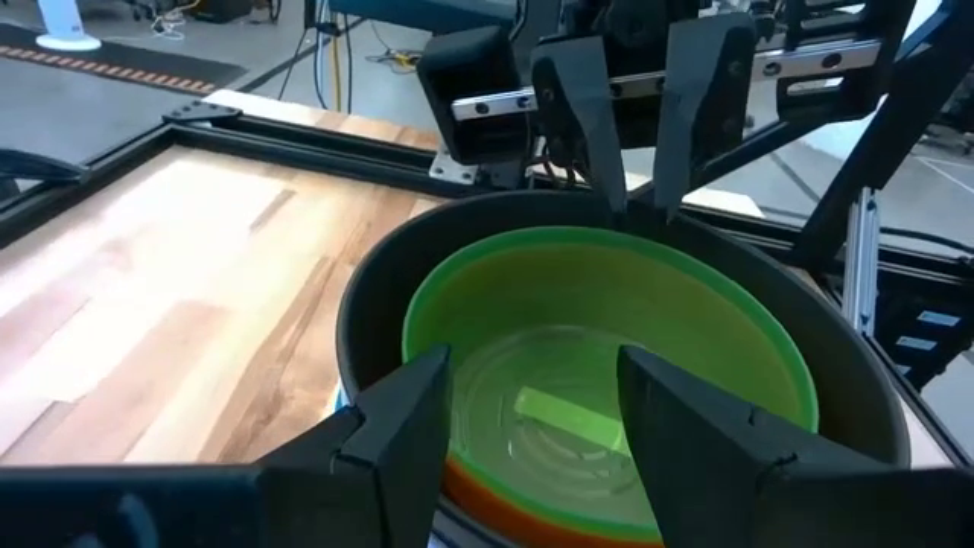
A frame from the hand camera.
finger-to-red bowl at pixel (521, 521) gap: 4 centimeters.
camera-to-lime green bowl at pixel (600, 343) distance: 19 centimeters.
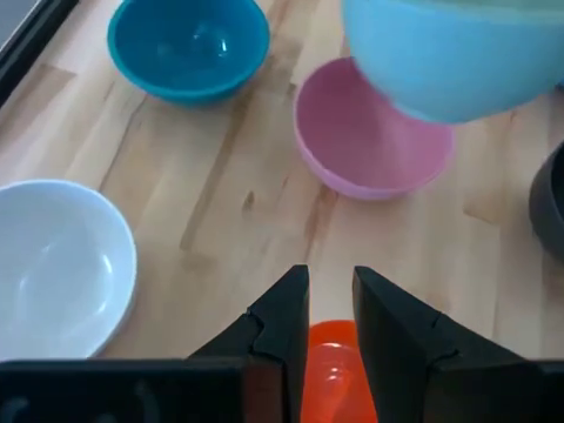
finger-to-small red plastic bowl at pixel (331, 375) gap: 25 centimeters.
